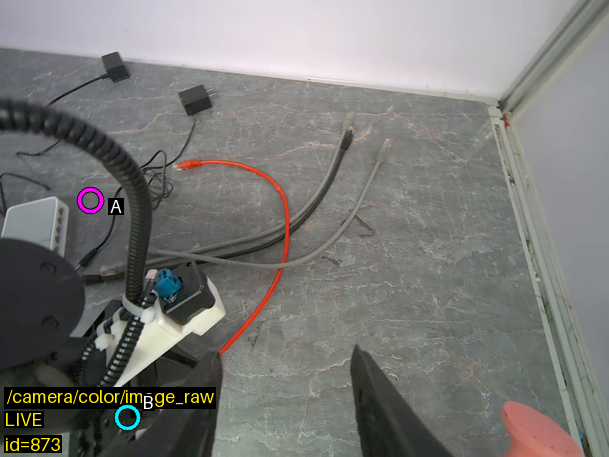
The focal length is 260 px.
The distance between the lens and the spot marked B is 16.8 cm.
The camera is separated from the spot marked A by 37.5 cm.
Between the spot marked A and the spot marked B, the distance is 33.8 cm.
